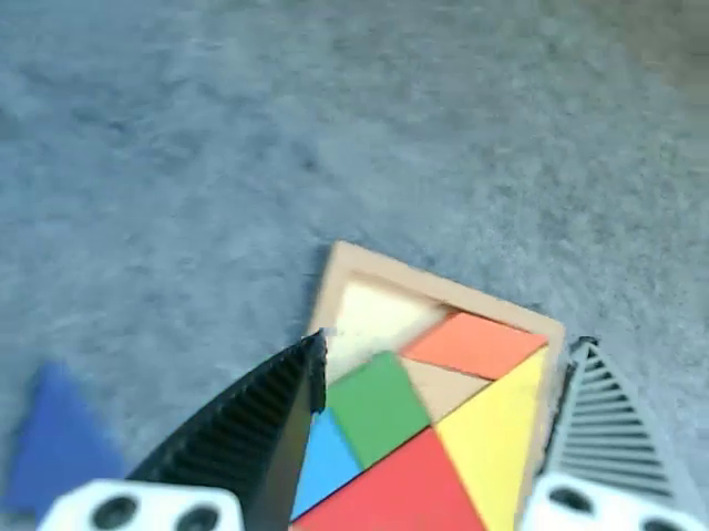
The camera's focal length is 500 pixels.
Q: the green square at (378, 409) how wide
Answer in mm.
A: Around 34 millimeters across.
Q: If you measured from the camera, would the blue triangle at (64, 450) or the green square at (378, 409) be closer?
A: The blue triangle, by the look of it.
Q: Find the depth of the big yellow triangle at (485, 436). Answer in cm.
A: 21.8 centimeters from the camera.
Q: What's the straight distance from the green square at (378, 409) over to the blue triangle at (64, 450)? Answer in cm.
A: I get 11.1 centimeters.
